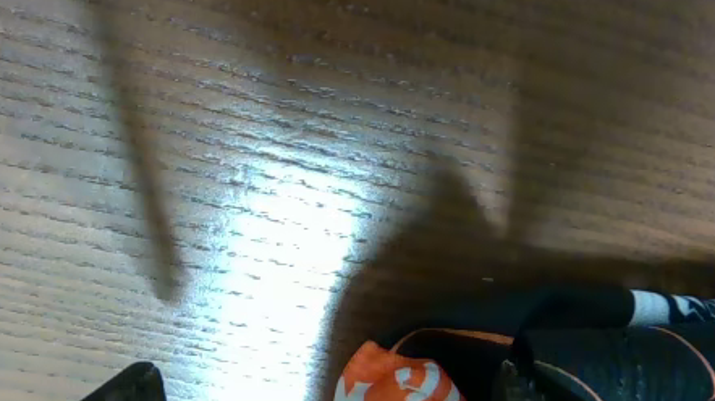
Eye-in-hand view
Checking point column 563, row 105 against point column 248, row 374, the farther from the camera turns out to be point column 248, row 374.
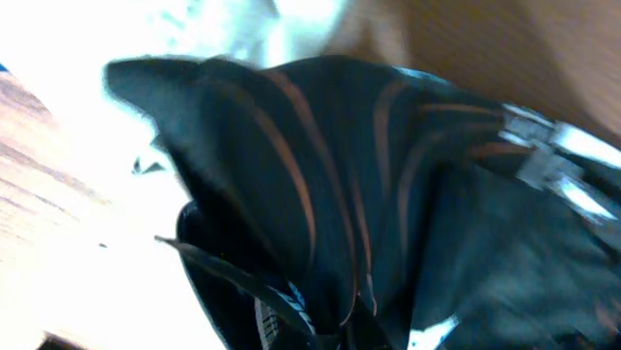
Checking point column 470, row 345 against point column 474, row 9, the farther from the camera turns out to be point column 470, row 345.
